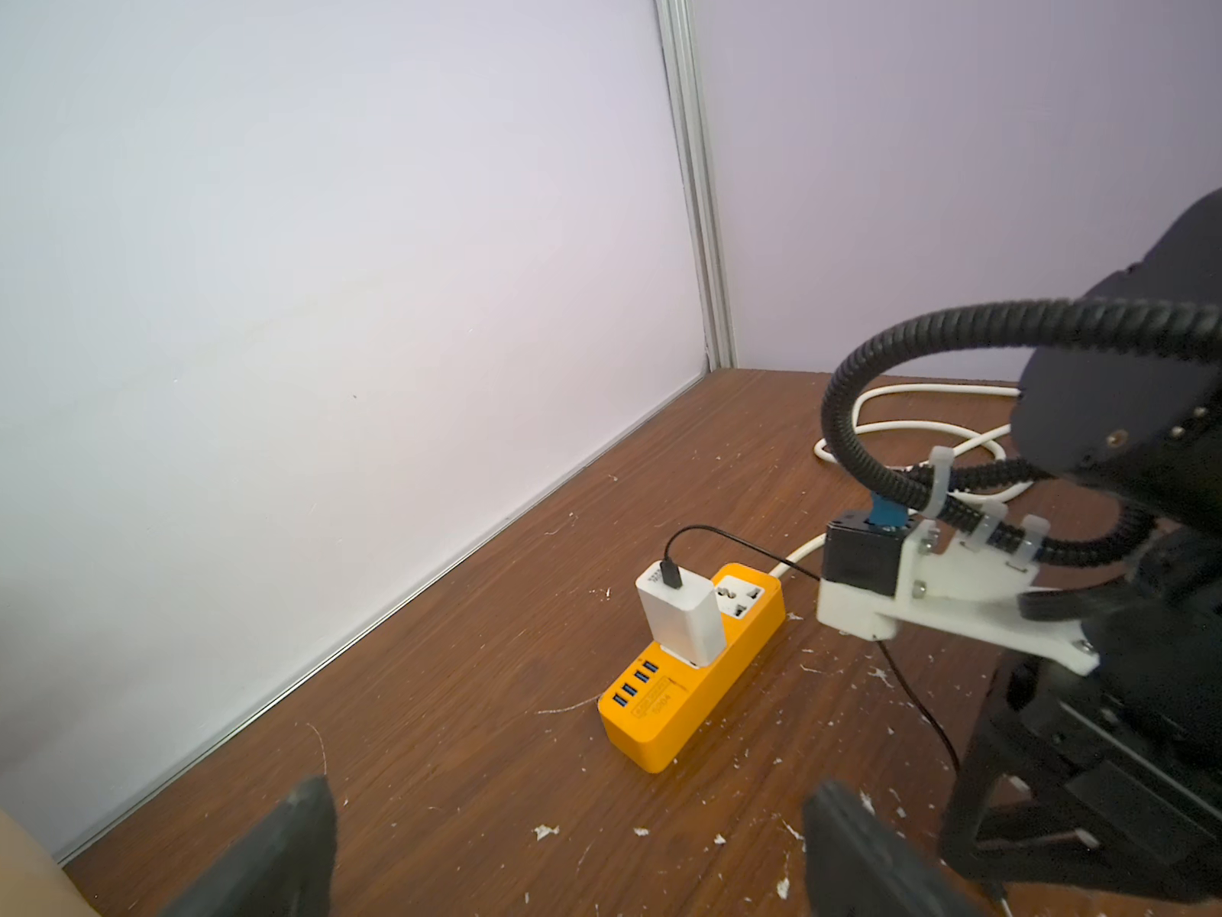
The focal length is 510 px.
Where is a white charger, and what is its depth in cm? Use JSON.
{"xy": [681, 609], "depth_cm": 32.1}
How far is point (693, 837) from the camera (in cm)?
29.1
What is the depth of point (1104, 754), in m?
0.153
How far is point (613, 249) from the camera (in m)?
0.656
